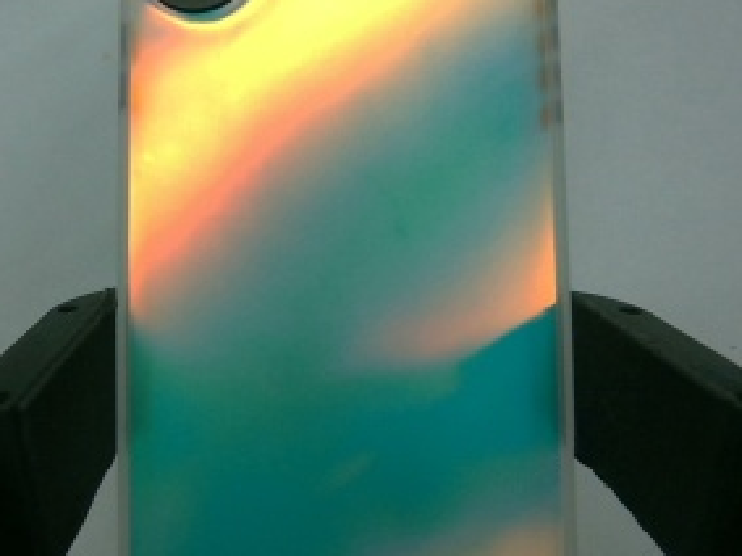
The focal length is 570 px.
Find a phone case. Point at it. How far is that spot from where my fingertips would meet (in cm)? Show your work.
Where the fingertips would meet: pixel (342, 321), depth: about 11.4 cm
Phone case: pixel (344, 457), depth: about 7.7 cm
Forward = object depth - fingertip depth = 7.7 - 11.4 = -3.7 cm
Right of the fingertips: about -0.3 cm
Down from the fingertips: about 1.6 cm
Straight-line distance = sqrt(forward^2 + right^2 + down^2) = sqrt((-3.7)^2 + (-0.3)^2 + 1.6^2) = 4.0 cm
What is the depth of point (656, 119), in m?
0.169
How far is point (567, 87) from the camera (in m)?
0.172
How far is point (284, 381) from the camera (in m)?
0.077
